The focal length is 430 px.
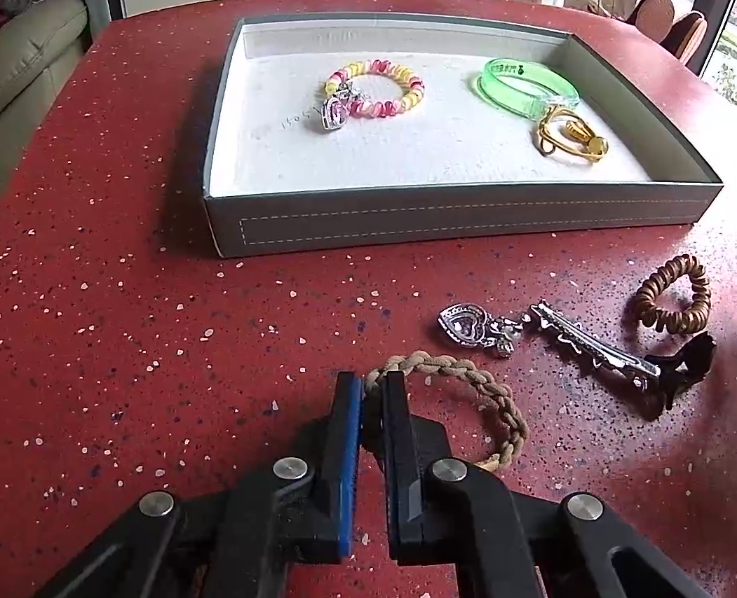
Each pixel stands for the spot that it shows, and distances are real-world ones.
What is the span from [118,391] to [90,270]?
0.067m

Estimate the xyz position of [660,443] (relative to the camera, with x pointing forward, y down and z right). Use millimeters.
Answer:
(144, 63, 121)

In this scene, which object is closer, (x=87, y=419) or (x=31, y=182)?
(x=87, y=419)

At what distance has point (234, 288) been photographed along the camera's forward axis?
175 millimetres

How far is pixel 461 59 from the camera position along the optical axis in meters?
0.312

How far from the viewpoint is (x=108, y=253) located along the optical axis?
0.181 metres

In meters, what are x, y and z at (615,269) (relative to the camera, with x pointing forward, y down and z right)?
(0.196, -0.014, 0.126)

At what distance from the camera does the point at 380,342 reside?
165 mm

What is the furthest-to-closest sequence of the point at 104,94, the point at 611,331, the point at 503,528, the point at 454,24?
the point at 454,24
the point at 104,94
the point at 611,331
the point at 503,528

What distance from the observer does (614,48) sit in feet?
1.342

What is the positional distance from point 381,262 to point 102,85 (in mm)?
292

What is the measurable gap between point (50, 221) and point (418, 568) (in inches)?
9.55

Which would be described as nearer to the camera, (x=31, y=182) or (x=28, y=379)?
(x=28, y=379)

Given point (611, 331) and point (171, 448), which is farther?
point (611, 331)

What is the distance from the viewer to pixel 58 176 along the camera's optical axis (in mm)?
213

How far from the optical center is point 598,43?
411 mm

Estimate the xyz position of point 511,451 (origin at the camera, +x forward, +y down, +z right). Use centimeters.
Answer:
(13.8, 5.3, 4.9)

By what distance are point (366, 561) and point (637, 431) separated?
0.117 metres

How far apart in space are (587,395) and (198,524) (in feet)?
0.485

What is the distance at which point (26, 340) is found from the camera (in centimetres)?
15.1

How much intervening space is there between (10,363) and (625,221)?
1.046 feet

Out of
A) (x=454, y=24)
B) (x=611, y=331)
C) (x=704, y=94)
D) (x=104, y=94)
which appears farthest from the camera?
(x=704, y=94)

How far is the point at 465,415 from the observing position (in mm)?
150
